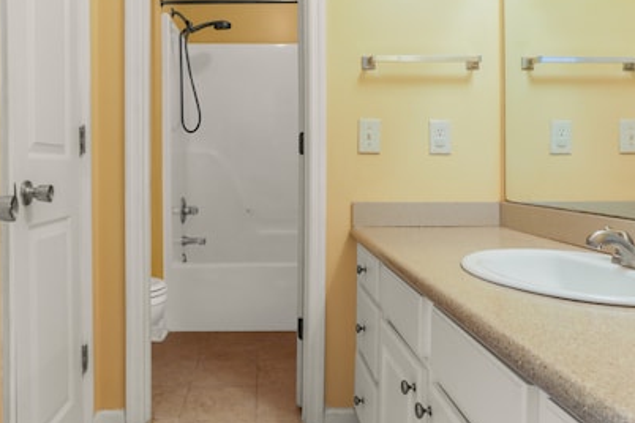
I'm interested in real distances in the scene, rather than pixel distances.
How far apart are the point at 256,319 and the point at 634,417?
266cm

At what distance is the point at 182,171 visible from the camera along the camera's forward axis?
3.27 m

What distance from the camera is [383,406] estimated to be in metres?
1.50

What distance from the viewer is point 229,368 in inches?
96.7

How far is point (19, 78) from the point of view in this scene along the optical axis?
1158 millimetres

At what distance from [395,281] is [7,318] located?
0.97 m

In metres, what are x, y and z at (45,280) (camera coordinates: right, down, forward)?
(-0.78, 0.20, 1.36)

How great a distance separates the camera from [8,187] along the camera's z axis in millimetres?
1133

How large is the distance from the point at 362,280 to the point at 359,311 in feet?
0.42

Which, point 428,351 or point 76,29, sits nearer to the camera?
point 428,351

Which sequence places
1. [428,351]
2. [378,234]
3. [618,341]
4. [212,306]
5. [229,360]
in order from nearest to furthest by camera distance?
[618,341] < [428,351] < [378,234] < [229,360] < [212,306]

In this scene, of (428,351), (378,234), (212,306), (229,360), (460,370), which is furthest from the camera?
(212,306)

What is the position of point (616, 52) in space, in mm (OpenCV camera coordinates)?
(762, -414, 1348)

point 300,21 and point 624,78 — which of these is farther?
point 300,21

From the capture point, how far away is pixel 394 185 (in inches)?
75.1

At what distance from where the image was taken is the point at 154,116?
9.21 feet

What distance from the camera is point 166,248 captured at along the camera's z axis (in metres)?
2.87

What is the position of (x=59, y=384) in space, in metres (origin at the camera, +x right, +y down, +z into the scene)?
(-0.79, 0.53, 1.48)

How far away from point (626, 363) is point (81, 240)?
1522mm

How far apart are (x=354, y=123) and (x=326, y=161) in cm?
18

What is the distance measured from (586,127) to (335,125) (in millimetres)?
782

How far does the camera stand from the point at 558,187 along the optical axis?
5.41ft

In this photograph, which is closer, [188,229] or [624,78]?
[624,78]
